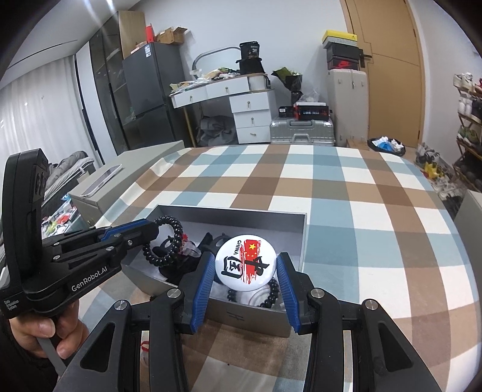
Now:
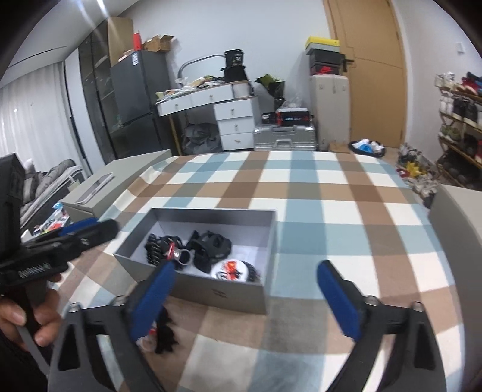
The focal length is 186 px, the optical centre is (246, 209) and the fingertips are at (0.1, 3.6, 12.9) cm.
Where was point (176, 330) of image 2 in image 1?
[184, 350]
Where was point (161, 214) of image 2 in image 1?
[169, 212]
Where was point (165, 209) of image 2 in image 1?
[175, 206]
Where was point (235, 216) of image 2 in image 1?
[258, 219]
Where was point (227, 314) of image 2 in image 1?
[244, 336]
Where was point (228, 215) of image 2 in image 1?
[248, 217]
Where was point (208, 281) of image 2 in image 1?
[222, 304]
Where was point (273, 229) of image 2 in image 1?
[304, 234]
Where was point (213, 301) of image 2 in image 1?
[228, 321]
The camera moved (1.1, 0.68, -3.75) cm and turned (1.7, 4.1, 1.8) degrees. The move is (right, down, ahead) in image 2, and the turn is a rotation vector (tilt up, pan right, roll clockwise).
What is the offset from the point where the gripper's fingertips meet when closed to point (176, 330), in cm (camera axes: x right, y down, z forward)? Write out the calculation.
In image 1: (184, 350)
Lens distortion: too large to triangulate
Estimated depth ≈ 16.2 cm
Right of the camera ≈ -7.7 cm
Down from the camera ≈ 13.3 cm
Offset = (right, down, depth) - fingertips = (-7.7, 13.3, 16.2) - (0.1, 3.6, 12.9) = (-7.8, 9.7, 3.3) cm
Between the fingers? no
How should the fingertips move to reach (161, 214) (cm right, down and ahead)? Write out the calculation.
In image 1: (169, 212)
Lens distortion: small
Without the rotation = (169, 212) rotated by (-1.7, -4.1, -1.8) degrees = (153, 220)
Disparity in x = 153 - 161 = -8 px, too small to triangulate
Estimated depth ≈ 25.5 cm
Right of the camera ≈ -12.7 cm
Down from the camera ≈ 0.8 cm
Offset = (right, down, depth) - fingertips = (-12.7, 0.8, 25.5) - (0.1, 3.6, 12.9) = (-12.8, -2.8, 12.6) cm
Between the fingers? no
